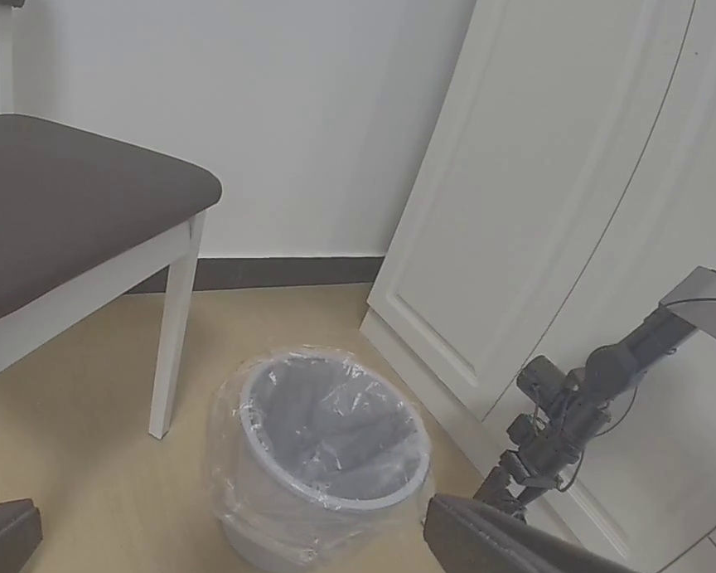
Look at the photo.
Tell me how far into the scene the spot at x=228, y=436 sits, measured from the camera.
About 43.2 centimeters.
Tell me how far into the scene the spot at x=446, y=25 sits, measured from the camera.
About 101.0 centimeters.
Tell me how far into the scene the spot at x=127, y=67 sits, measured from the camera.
About 64.1 centimeters.
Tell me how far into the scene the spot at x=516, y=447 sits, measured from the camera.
About 75.3 centimeters.
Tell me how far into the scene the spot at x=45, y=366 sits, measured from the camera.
About 61.7 centimeters.
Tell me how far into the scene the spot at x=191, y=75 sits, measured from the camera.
About 72.4 centimeters.
